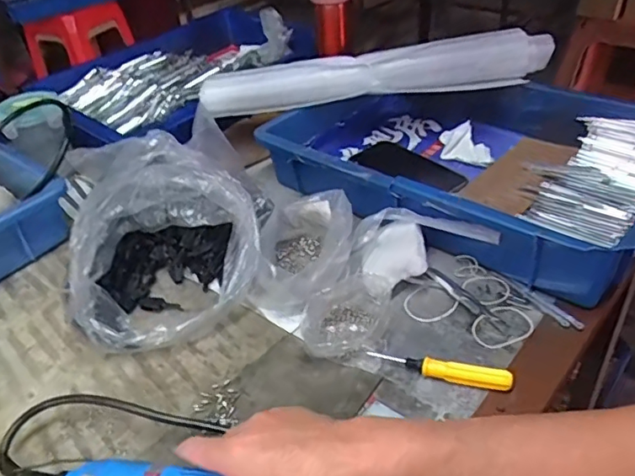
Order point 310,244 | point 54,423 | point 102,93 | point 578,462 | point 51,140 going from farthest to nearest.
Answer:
1. point 102,93
2. point 51,140
3. point 310,244
4. point 54,423
5. point 578,462

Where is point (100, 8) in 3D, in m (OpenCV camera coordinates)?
(-0.756, -0.799, 1.892)

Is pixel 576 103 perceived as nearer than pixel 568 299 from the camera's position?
No

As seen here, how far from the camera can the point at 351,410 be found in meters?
0.43

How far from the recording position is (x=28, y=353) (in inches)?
20.14

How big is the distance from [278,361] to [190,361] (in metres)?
0.08

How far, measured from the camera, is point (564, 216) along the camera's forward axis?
21.67 inches

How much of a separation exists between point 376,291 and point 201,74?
478 mm

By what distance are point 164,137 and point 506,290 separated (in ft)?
1.21

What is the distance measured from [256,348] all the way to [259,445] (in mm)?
177

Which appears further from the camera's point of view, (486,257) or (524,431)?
(486,257)

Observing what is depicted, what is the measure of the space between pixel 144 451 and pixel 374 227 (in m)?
0.29

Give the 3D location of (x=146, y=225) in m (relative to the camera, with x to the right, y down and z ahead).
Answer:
(-0.179, -0.013, 0.572)

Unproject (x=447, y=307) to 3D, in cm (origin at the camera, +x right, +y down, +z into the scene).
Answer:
(11.9, 6.3, 50.0)

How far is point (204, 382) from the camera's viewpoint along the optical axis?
467 millimetres

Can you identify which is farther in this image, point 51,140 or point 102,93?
point 102,93

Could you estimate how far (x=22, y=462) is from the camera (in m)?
0.42

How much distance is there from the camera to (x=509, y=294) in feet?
1.65

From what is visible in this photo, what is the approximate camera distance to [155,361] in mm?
492

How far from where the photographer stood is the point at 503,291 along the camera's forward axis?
20.02 inches

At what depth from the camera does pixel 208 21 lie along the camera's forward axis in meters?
1.03

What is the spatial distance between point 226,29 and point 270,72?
0.42 m

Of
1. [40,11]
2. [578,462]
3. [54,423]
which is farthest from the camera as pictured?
[40,11]
